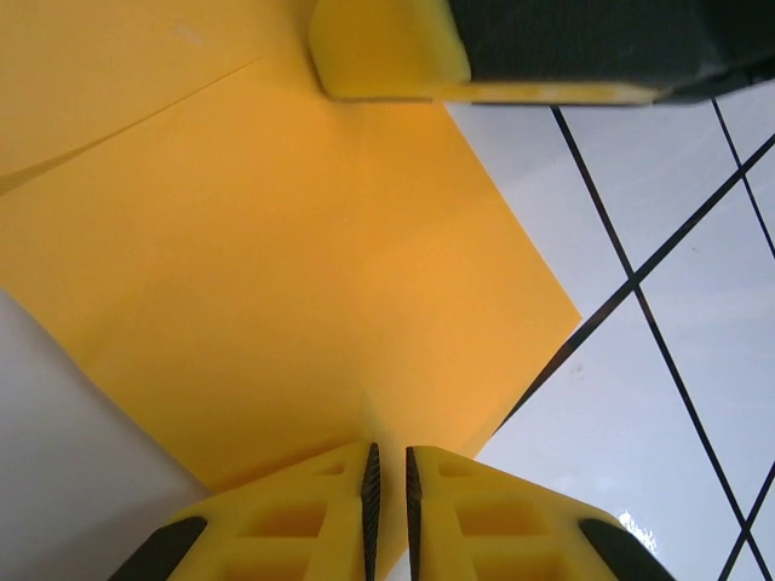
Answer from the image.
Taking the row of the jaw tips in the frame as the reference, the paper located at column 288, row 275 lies above it.
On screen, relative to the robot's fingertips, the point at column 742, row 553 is lower.
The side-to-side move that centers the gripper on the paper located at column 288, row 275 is 0.020 m to the left.
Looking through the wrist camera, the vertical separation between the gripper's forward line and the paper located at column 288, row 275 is 0.034 m up.
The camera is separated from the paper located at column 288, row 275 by 0.094 m.
